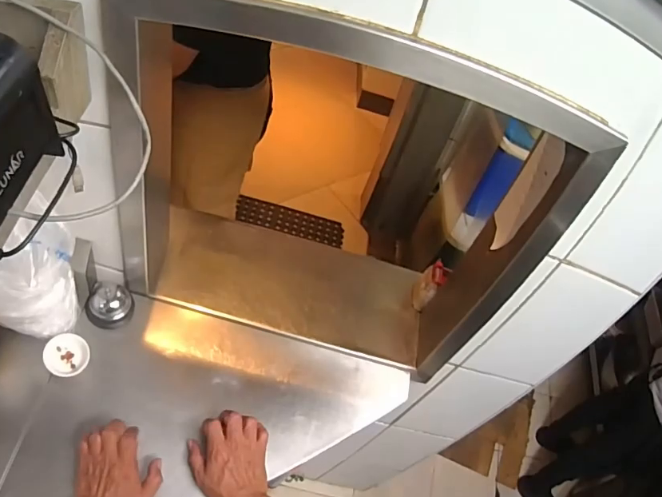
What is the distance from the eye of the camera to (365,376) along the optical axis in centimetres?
81.0

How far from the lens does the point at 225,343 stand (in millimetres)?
768

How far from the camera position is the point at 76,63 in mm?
422

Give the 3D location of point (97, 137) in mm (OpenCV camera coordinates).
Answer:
(-276, -139, 538)

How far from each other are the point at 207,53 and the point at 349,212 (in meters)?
1.268

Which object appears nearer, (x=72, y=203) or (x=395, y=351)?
(x=72, y=203)

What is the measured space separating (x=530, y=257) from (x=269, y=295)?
1.500 ft

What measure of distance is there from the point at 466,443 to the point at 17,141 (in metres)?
1.810

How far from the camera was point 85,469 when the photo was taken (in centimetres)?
54.3

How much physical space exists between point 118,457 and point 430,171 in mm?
1615

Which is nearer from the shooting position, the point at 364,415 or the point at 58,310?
the point at 58,310

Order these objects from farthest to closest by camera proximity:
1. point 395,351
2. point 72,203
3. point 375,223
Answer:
point 375,223 > point 395,351 > point 72,203

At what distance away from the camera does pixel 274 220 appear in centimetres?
208.6

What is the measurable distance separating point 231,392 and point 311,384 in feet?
0.434

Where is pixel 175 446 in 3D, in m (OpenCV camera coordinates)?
(-0.211, 0.287, 0.641)

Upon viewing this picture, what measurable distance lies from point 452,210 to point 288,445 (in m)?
1.179

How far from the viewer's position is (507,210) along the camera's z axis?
2.177 feet

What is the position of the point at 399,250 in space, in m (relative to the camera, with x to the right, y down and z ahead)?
(0.304, 0.008, 2.134)

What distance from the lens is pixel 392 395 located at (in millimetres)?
811

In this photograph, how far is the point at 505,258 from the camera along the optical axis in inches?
25.61

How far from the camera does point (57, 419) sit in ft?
1.996

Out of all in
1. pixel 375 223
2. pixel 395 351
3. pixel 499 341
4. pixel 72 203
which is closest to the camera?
pixel 72 203
